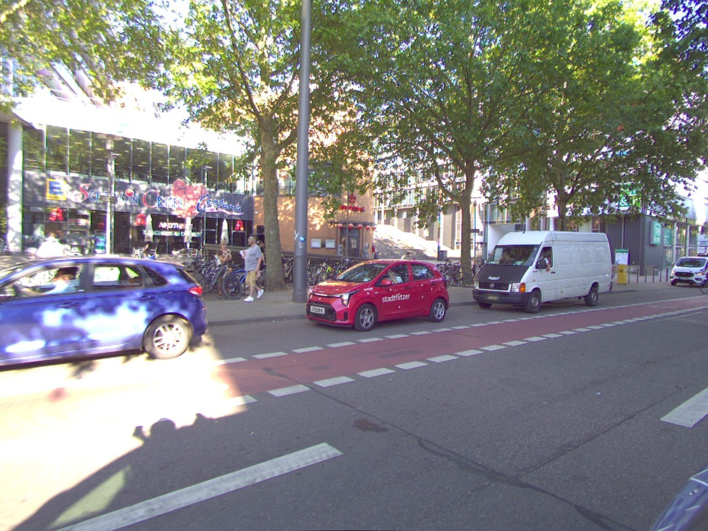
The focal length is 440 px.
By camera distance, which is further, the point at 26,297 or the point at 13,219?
the point at 13,219

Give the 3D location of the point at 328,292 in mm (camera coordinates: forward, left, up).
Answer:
(9142, 539, -542)

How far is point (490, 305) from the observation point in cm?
1420

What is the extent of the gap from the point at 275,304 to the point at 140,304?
18.4 feet

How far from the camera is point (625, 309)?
1366 centimetres

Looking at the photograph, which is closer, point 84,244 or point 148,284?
point 148,284

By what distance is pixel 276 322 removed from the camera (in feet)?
32.1

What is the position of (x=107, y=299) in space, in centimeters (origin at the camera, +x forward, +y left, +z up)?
(592, 333, -44)

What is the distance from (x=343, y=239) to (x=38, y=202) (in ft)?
90.1

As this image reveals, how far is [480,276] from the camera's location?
13784mm

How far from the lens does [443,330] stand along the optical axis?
9.20m

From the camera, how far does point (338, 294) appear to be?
29.8ft

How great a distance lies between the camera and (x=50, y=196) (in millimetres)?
33578

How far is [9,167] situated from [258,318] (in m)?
31.7

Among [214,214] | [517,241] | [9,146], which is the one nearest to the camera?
[517,241]

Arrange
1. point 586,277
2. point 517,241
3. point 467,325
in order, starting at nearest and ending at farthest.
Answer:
point 467,325, point 517,241, point 586,277

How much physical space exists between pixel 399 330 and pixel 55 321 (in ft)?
19.6

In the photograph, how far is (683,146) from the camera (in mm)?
23786

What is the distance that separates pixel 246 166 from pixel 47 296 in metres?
17.8

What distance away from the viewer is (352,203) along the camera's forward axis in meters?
43.6

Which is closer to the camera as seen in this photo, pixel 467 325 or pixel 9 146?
pixel 467 325

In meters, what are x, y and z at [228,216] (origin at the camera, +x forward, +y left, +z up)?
(42.40, 12.07, 4.57)

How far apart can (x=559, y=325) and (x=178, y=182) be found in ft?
121
